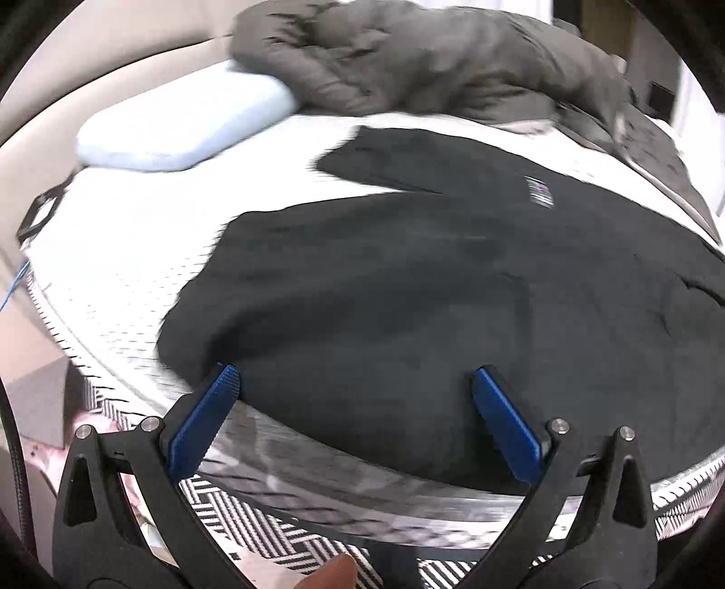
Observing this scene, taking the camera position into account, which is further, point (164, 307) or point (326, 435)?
point (164, 307)

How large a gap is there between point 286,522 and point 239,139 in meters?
0.532

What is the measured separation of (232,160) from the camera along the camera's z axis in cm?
34.2

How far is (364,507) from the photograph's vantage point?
99mm

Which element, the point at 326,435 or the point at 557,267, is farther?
the point at 557,267

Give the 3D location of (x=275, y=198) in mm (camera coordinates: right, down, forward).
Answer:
(-83, -90, 267)

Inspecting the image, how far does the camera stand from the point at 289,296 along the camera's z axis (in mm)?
143

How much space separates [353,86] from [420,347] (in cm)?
58.1

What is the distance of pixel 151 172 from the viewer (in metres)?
0.347

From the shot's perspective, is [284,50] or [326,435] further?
[284,50]

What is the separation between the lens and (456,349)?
132 mm

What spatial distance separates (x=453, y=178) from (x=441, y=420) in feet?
0.830

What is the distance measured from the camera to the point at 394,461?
0.348 ft

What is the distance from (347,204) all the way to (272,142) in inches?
11.03

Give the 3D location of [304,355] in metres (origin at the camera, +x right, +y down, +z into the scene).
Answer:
(-0.025, 0.033, 0.131)

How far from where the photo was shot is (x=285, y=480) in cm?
10.8

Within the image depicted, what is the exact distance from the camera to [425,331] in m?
0.140

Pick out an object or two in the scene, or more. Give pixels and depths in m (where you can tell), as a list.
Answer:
- white mattress [136,254]: 0.214 m
- small white logo [542,193]: 0.265 m
- light blue pillow [181,127]
- black-and-white patterned rug [272,530]
